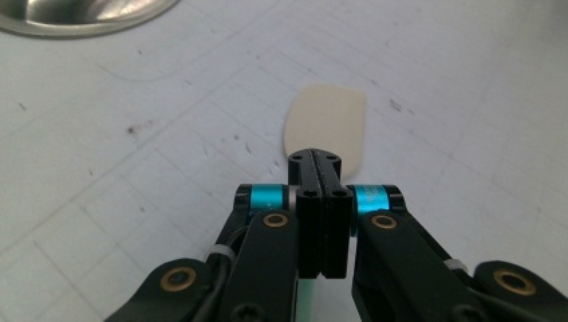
**What distance is the spatula @ (324, 124) from the camera at?**
About 6.3 in.

**Checking: how far is the spatula @ (324, 124) from the spot at (251, 89)?**
About 1.9 in.

**Need to know how much deeper the spot at (335, 48) is than the spot at (259, 165).**
About 2.0 in.

**The spot at (365, 232) or the spot at (370, 168), which one's closer?**
The spot at (365, 232).

**Of the two, the spot at (251, 89) and the spot at (135, 242), which one is farther back?**
The spot at (251, 89).

